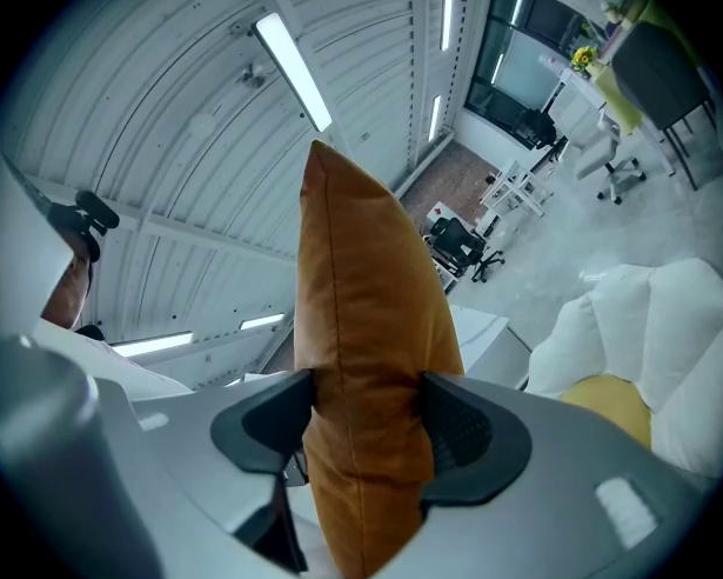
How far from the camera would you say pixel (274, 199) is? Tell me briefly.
Looking through the camera, pixel (274, 199) is about 2.07 m away.
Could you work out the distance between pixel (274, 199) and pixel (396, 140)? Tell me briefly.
The distance of pixel (274, 199) from pixel (396, 140) is about 2.82 m.
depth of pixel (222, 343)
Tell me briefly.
From the lens, pixel (222, 343) is about 2.96 m away.
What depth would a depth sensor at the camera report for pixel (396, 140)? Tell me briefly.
In camera coordinates, pixel (396, 140) has a depth of 3.02 m.
